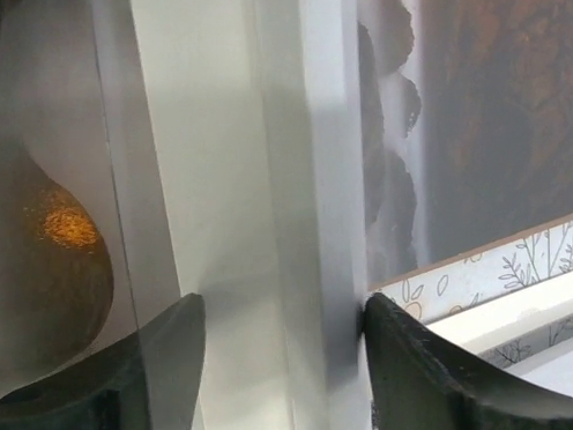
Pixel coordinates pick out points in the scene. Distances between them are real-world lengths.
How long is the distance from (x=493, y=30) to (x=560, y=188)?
7.8 cm

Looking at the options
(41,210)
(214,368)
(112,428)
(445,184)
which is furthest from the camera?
(445,184)

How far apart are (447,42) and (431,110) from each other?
0.076ft

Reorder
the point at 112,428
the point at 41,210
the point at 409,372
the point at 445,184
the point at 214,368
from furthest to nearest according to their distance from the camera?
1. the point at 445,184
2. the point at 214,368
3. the point at 41,210
4. the point at 409,372
5. the point at 112,428

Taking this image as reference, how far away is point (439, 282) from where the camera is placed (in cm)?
19.9

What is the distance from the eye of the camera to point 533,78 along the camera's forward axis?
0.635 feet

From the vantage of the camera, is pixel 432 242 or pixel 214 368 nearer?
pixel 214 368

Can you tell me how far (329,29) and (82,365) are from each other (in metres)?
0.10

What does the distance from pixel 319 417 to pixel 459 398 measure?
9.8 centimetres

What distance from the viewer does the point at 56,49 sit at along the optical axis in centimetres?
12.3

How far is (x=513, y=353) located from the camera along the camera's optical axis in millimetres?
229

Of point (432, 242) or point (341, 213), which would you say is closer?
point (341, 213)

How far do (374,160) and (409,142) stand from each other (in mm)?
15

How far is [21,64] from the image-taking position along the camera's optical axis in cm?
12.1

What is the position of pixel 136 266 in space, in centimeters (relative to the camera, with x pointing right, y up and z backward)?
(-4.3, -1.5, -14.3)

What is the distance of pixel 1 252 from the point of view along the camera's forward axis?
12.6 cm

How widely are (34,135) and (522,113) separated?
0.17 m

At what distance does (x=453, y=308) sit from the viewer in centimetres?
20.5

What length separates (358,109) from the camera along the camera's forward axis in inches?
6.45

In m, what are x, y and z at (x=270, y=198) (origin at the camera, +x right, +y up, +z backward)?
(-0.005, 0.005, -0.155)

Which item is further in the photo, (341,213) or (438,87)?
(438,87)

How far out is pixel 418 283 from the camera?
194 millimetres

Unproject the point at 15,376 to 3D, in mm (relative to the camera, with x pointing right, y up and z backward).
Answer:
(-75, -44, -134)
